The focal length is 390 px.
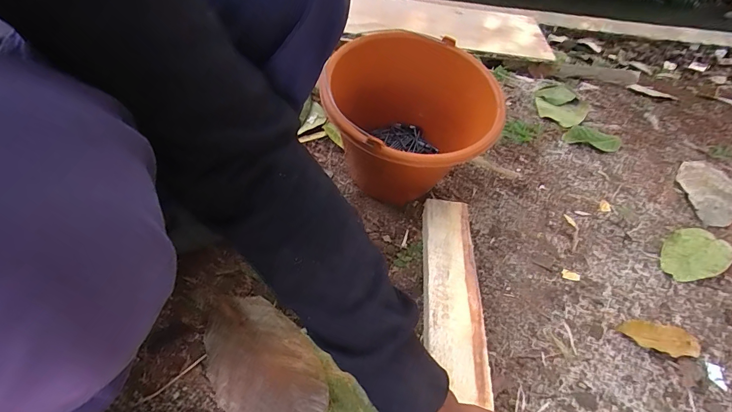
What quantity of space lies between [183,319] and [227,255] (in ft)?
0.330

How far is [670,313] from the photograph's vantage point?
52.1 centimetres

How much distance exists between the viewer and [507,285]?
535 millimetres

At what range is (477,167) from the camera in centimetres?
68.8

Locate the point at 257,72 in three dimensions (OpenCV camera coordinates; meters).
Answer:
(-0.075, -0.093, 0.268)

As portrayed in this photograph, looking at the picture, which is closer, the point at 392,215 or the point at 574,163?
the point at 392,215

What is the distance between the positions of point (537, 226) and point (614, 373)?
22.2cm

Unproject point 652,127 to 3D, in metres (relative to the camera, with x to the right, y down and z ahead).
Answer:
(0.617, -0.169, 0.834)

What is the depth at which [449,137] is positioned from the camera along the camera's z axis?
72.0cm

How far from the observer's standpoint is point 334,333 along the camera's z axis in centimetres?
27.5

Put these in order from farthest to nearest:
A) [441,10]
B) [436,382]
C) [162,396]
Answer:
[441,10] > [162,396] > [436,382]

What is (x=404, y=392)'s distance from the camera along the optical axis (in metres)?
0.267

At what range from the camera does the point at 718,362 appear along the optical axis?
47.9 cm

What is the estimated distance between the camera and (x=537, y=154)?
2.353ft

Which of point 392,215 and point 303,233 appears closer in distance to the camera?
point 303,233

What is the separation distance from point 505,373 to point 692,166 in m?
0.587

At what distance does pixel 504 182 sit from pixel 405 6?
0.722 meters

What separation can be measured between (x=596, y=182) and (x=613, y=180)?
0.111ft

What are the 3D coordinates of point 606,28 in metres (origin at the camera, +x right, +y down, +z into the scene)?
(1.336, -0.984, 2.144)

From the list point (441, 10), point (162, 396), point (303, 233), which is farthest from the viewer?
point (441, 10)

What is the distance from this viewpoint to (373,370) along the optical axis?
274 mm

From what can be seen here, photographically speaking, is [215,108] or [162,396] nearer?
[215,108]

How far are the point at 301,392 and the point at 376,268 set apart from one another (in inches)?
8.30
